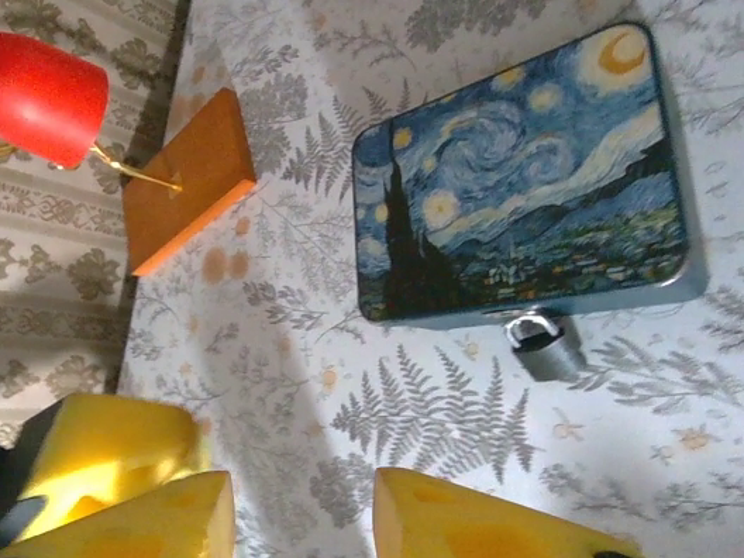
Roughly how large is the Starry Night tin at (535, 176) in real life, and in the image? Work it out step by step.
Real size ≈ 17.6 cm
Edge pixels: (353, 199), (683, 158)
Size in pixels = √((683 - 353)² + (199 - 158)²) = 333 px
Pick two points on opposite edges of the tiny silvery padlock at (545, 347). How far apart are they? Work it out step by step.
Real size ≈ 3.0 cm
Edge pixels: (523, 364), (565, 332)
Size in pixels = √((565 - 523)² + (364 - 332)²) = 53 px
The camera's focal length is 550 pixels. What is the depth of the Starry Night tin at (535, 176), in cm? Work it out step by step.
Distance from the camera = focal length × real size / size in pixels = 550 × 17.6 / 333 = 29.1 cm
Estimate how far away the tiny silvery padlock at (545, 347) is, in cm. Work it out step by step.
Distance from the camera = focal length × real size / size in pixels = 550 × 3.0 / 53 = 31.1 cm
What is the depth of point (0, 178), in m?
0.63
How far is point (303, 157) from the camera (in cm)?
50.5
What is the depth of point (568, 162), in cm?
26.6
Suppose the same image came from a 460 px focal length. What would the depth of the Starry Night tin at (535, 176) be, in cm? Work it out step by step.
Distance from the camera = focal length × real size / size in pixels = 460 × 17.6 / 333 = 24.3 cm
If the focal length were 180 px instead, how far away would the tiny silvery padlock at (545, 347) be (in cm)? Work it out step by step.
Distance from the camera = focal length × real size / size in pixels = 180 × 3.0 / 53 = 10.2 cm
